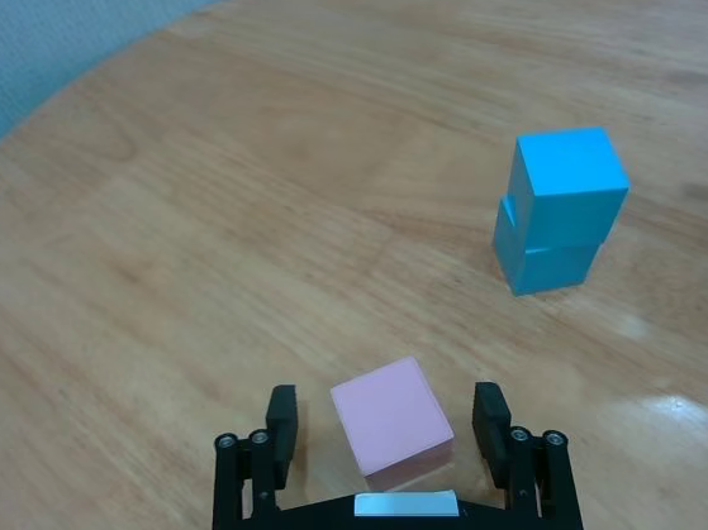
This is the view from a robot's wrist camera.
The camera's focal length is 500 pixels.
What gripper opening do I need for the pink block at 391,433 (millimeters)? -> ~30 mm
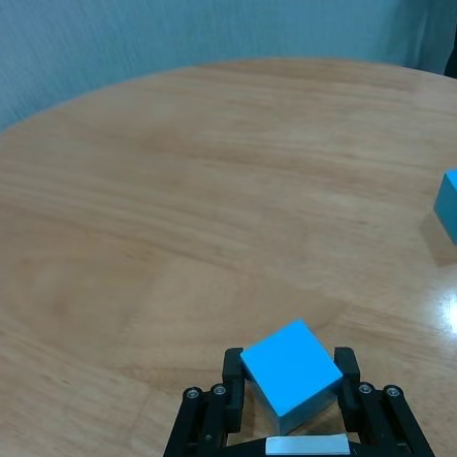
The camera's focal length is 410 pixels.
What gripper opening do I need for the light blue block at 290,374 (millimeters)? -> ~30 mm
